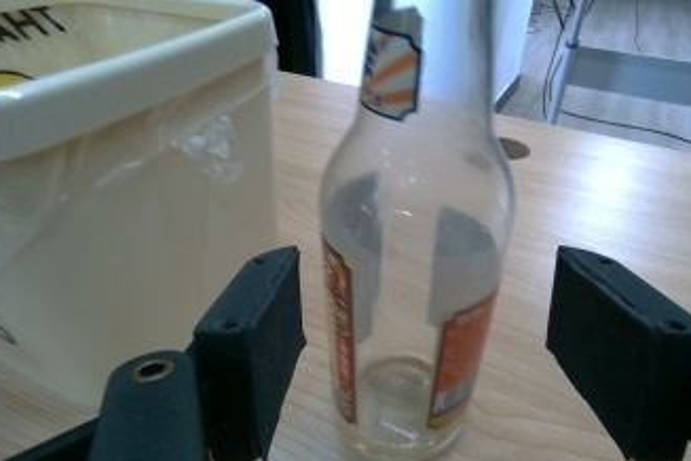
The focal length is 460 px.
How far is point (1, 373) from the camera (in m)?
0.23
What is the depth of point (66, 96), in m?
0.14
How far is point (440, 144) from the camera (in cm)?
11.6
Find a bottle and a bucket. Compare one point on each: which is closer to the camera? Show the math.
Bottle: pixel (415, 244), depth: about 12.6 cm
Bucket: pixel (98, 231), depth: about 16.6 cm
Compare the depths: 12.6 < 16.6
Answer: bottle
